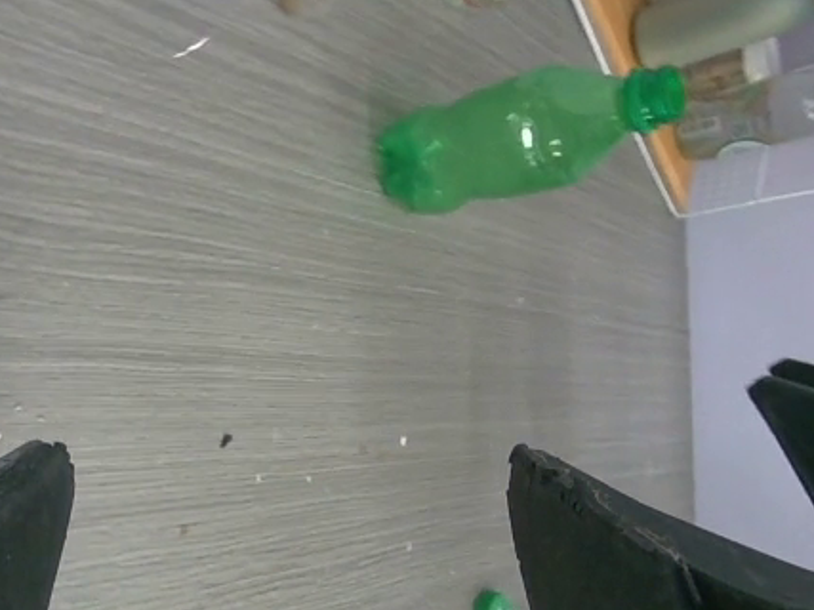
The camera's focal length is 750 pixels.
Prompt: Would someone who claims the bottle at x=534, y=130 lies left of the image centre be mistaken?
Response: yes

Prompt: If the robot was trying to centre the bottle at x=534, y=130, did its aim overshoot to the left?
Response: yes

